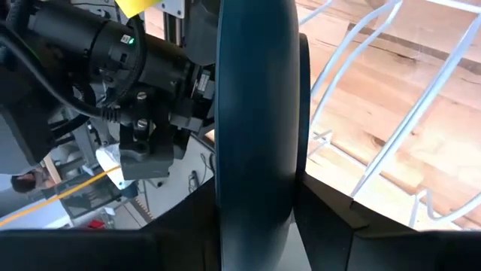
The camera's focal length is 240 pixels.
the dish at <255, 113> vs the rack at <391, 113> gripper proximity: the dish
